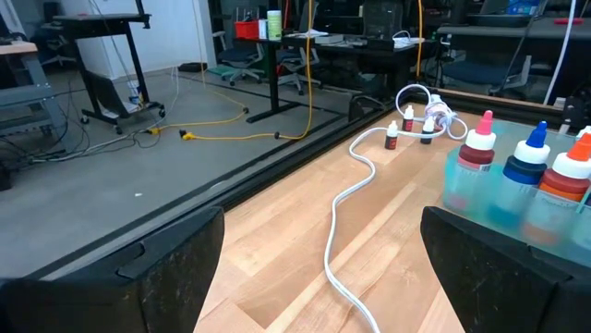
- approach-axis distance from the fingertips to the white cap seen at column 532, row 155: 191 mm.
- the white cap seen at column 532, row 155 lateral position vs fingertips: Right by 226 mm.
